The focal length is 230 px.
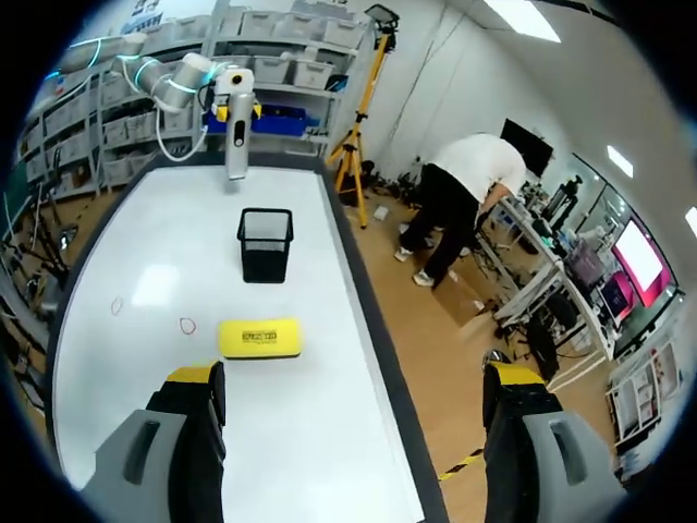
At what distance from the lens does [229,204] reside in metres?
0.464

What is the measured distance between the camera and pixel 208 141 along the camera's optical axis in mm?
1513

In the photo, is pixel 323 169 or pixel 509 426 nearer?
pixel 509 426

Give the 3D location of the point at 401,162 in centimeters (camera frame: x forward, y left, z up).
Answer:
(262.0, -58.8, 129.3)

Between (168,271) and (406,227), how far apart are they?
79.20 inches

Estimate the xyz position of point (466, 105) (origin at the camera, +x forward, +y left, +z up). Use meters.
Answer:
(2.127, -1.432, 2.054)

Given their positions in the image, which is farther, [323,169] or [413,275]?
[413,275]

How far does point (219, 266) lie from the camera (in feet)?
1.141

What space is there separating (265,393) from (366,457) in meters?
0.153

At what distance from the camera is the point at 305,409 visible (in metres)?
0.245

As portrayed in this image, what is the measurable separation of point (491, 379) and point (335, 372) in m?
0.251

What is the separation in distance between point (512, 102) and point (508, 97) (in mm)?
137

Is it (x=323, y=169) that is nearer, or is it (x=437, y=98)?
(x=323, y=169)

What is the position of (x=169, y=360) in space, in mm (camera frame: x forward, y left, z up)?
(217, 251, -127)

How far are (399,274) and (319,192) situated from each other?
3.839 ft

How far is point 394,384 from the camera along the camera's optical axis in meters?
0.307

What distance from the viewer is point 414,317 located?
1.425 metres

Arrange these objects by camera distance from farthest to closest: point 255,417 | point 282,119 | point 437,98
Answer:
point 437,98
point 282,119
point 255,417

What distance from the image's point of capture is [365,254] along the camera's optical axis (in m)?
1.702

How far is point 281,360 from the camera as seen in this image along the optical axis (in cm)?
28.1

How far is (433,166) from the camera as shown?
1.184m

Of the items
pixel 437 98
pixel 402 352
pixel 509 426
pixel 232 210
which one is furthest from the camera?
pixel 437 98

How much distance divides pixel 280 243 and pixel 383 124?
2.483 meters
